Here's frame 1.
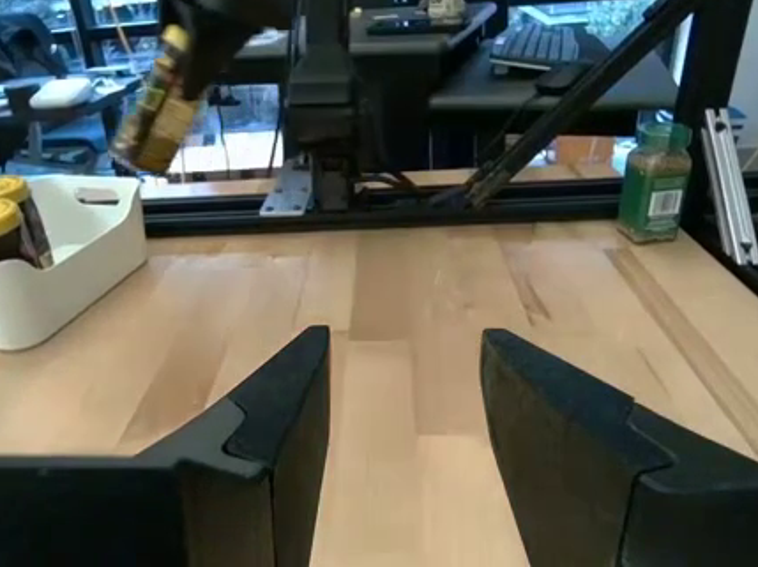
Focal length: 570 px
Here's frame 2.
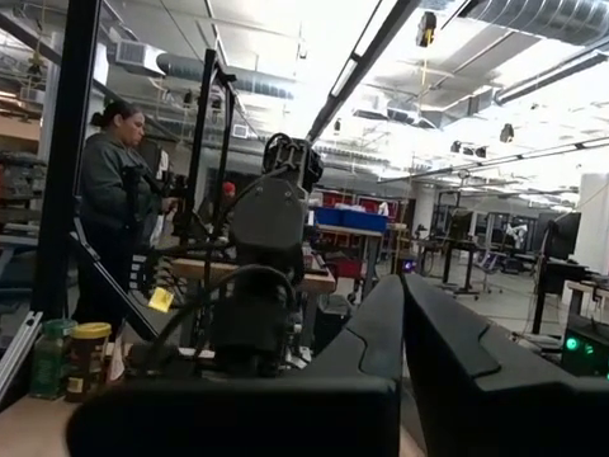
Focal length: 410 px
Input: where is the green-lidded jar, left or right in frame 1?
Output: right
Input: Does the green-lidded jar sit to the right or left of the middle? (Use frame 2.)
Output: left
